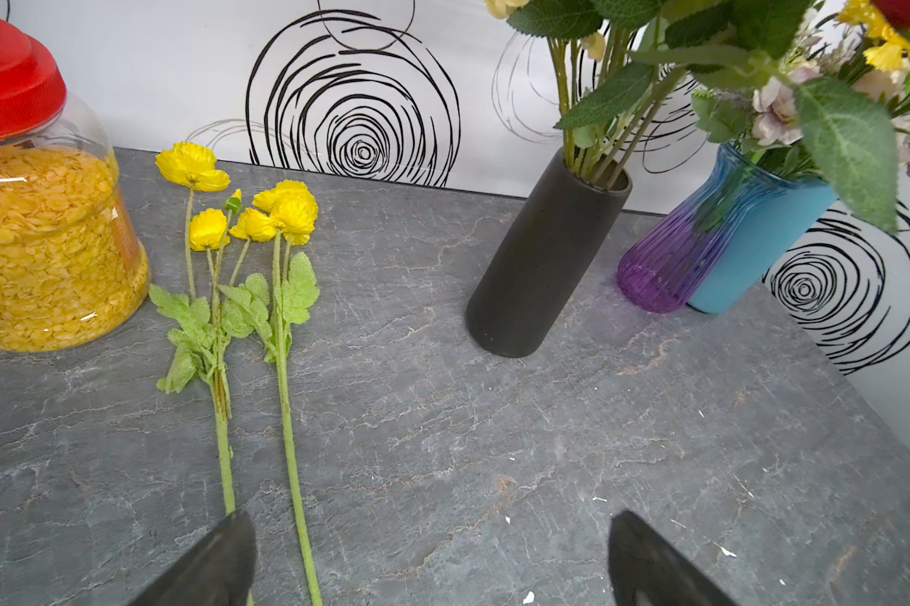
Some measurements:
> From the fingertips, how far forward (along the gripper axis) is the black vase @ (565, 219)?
26.8 cm
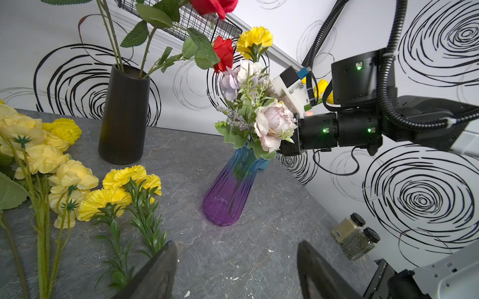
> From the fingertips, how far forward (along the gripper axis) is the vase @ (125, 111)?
29.8 cm
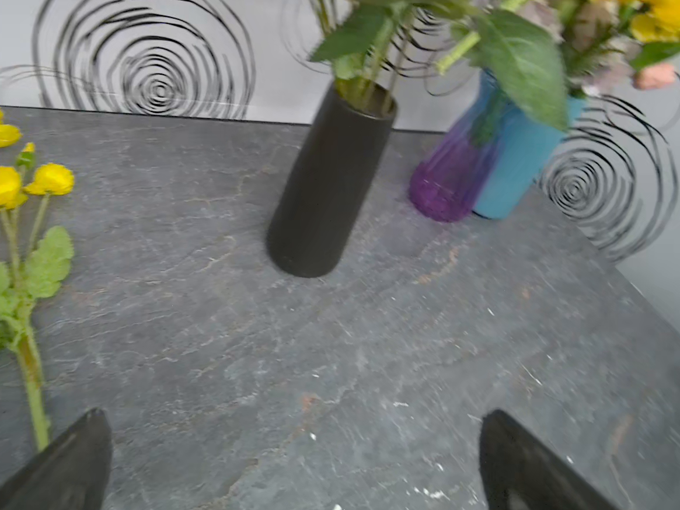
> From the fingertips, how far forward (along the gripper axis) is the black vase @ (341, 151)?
28.3 cm
